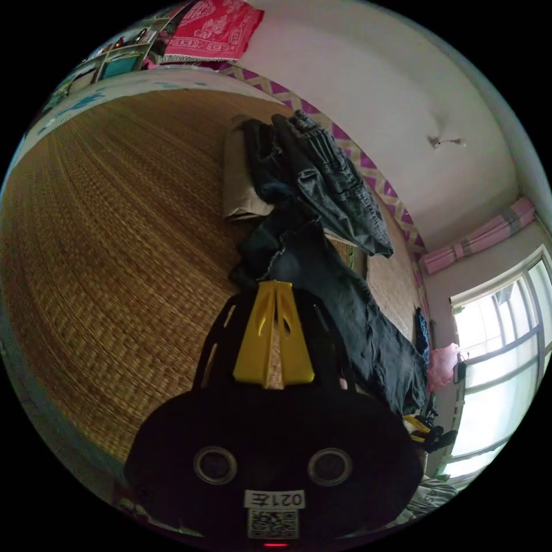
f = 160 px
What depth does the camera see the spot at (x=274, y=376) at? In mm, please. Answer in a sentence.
Relative to the camera, the spot at (x=274, y=376) sits at a depth of 186 millimetres.
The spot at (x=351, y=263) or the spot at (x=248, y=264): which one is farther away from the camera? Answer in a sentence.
When the spot at (x=351, y=263) and the spot at (x=248, y=264) are compared by camera distance, the farther is the spot at (x=351, y=263).
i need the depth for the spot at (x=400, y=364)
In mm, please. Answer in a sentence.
In this image, the depth of the spot at (x=400, y=364) is roughly 437 millimetres.
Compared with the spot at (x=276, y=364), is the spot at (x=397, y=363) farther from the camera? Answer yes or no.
yes
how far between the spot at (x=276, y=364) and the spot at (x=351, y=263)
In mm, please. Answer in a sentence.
The actual distance between the spot at (x=276, y=364) and the spot at (x=351, y=263) is close to 298 millimetres.
